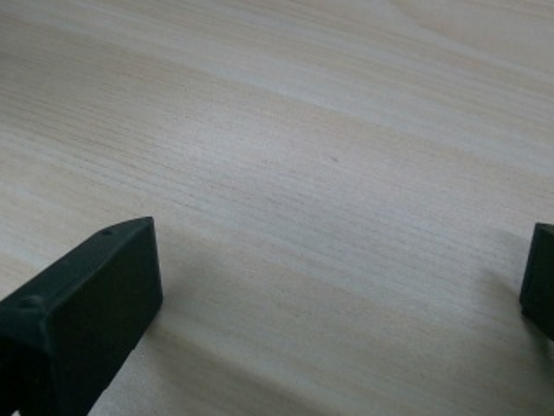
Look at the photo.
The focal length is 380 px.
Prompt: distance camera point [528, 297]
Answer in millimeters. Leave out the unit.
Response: 97

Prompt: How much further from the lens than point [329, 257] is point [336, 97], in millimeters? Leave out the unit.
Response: 34

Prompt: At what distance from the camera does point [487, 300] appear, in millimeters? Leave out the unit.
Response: 121

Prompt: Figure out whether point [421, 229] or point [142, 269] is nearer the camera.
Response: point [142, 269]

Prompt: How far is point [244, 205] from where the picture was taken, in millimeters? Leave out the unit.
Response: 145

